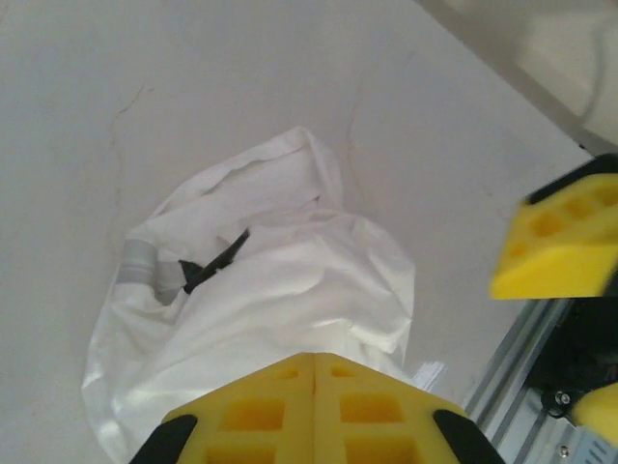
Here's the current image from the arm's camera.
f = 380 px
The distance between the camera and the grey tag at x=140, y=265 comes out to 30.9 centimeters.
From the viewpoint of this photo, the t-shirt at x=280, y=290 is 28.3 centimeters away.
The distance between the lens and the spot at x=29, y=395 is 30.7 centimeters.
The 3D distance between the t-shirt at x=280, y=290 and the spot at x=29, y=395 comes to 22.7 centimeters.
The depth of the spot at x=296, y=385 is 7.4 centimeters.
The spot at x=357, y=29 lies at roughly 52.5 centimeters from the camera.
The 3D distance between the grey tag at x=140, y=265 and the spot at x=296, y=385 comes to 27.2 centimeters.
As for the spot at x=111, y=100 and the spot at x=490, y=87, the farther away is the spot at x=490, y=87.
